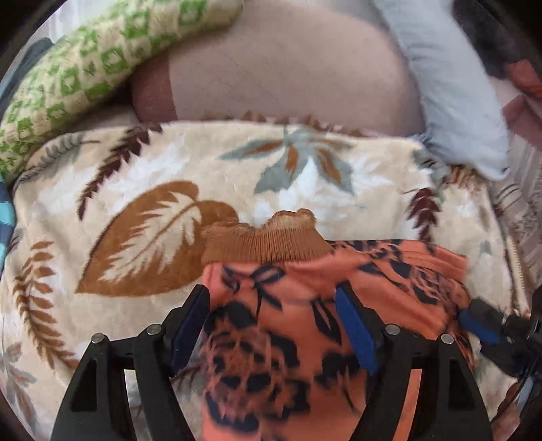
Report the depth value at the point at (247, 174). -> I'd say 20.9 cm.
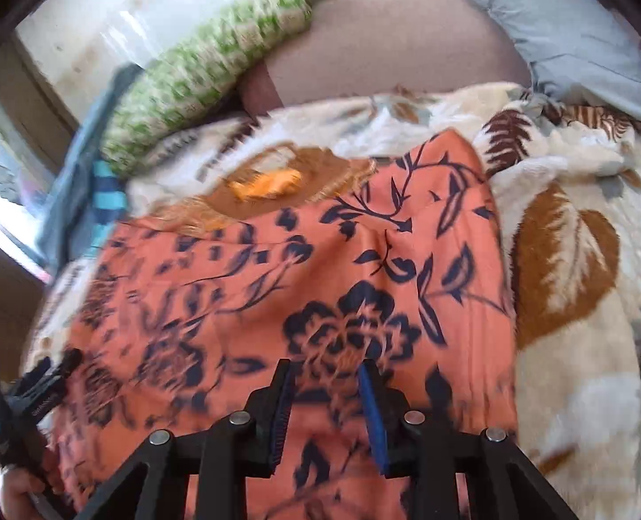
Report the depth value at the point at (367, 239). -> I'd say 17.1 cm.
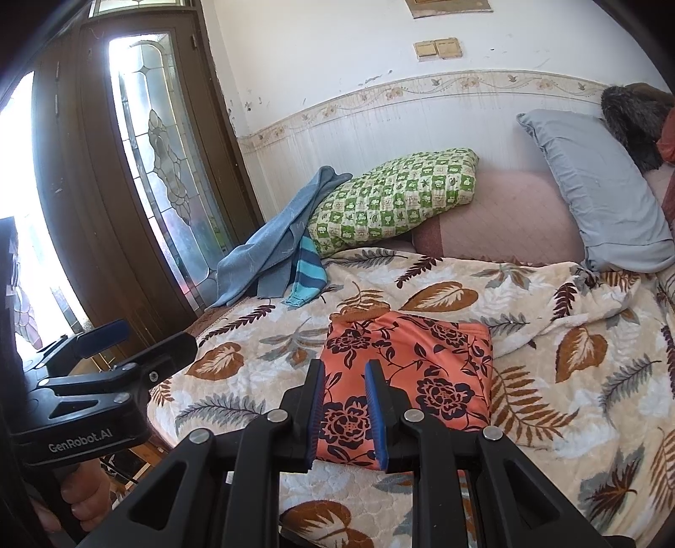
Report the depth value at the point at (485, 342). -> I'd say 35.2 cm.
